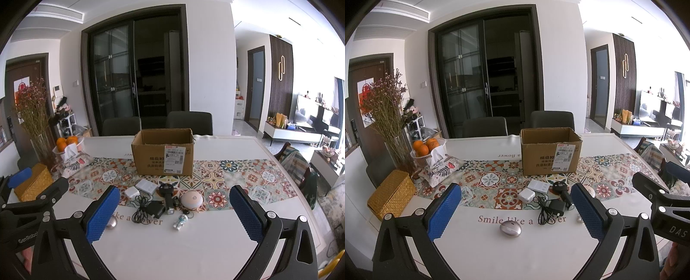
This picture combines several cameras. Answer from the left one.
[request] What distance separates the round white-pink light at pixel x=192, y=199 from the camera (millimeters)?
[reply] 401
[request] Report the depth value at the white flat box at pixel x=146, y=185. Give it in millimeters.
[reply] 482
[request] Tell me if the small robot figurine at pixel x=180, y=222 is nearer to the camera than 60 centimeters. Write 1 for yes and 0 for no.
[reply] 1
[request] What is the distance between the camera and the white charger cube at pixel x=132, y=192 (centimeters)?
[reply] 43.9
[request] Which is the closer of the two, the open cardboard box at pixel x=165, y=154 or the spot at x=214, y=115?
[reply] open cardboard box at pixel x=165, y=154
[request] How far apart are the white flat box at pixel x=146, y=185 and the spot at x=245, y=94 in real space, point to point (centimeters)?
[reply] 394.2
